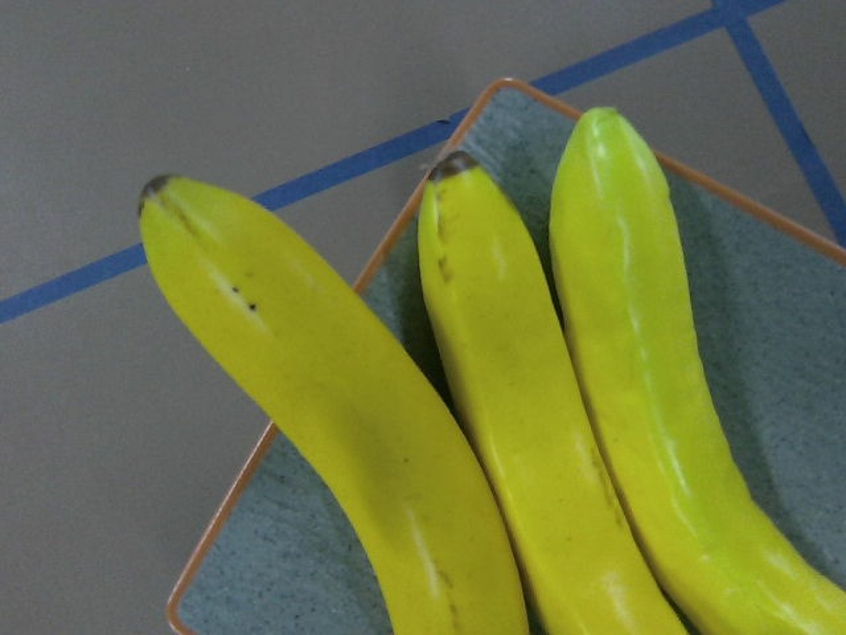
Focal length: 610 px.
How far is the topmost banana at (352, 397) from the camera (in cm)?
16.5
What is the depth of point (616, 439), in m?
0.179
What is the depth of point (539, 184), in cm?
21.9
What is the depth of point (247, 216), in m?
0.158
